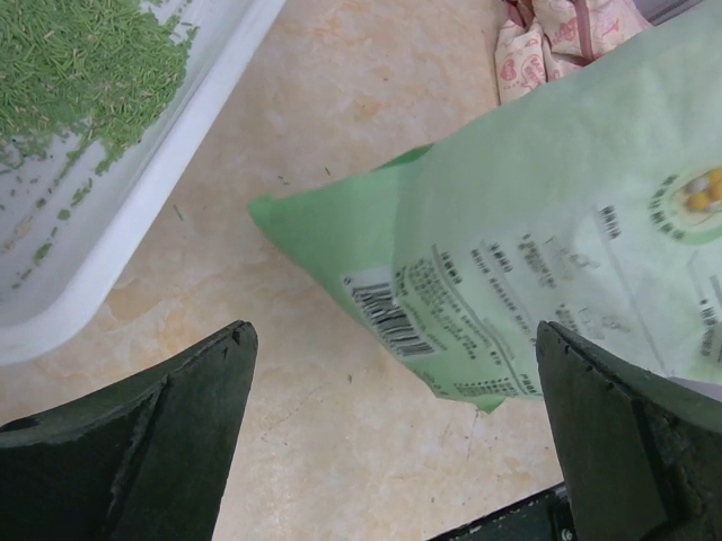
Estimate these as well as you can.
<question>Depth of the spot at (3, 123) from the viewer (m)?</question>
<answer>Roughly 0.346 meters.</answer>
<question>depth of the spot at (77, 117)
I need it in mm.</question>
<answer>Roughly 372 millimeters from the viewpoint.</answer>
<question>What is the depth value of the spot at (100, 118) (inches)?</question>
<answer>The camera is 15.0 inches from the spot at (100, 118).</answer>
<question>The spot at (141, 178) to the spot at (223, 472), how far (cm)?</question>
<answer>17.5 centimeters</answer>
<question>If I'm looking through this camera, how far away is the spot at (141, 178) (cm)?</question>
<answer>It's about 25.0 centimeters away.</answer>
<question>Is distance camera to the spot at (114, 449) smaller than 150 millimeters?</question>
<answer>Yes.</answer>
